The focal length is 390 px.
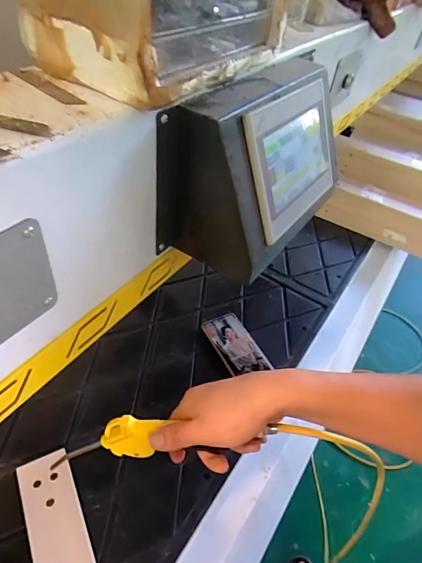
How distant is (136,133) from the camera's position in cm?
34.9

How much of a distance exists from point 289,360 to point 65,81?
1.941ft

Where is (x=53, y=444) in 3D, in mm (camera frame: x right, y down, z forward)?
(-237, 245, 587)

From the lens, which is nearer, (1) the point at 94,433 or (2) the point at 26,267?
(2) the point at 26,267

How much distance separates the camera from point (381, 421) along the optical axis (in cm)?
35.4

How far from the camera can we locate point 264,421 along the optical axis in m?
0.352

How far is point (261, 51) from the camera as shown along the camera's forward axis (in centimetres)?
47.2

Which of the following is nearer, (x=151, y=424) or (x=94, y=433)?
(x=151, y=424)

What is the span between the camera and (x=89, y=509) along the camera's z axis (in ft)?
1.755

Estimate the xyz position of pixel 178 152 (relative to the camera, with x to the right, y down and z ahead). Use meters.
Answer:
(-0.033, -0.131, 0.396)

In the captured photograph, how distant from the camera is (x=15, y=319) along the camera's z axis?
33.3cm

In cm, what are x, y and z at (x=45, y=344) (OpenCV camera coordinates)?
(-16.4, 6.2, 38.5)

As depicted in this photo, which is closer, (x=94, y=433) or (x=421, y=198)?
(x=94, y=433)

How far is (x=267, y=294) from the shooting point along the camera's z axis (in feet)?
2.819

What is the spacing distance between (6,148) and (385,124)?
1.458 metres

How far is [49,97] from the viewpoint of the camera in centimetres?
34.1

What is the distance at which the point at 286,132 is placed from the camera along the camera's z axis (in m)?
0.467

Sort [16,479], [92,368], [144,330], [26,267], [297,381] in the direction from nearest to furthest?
[26,267] < [297,381] < [16,479] < [92,368] < [144,330]

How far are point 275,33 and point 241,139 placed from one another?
0.196 m

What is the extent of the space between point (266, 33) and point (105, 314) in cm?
39.2

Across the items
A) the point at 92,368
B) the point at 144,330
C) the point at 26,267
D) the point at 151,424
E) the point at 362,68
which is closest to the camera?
the point at 26,267

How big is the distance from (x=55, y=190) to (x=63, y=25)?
15.1 centimetres

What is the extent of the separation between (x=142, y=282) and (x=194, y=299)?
1.135 ft
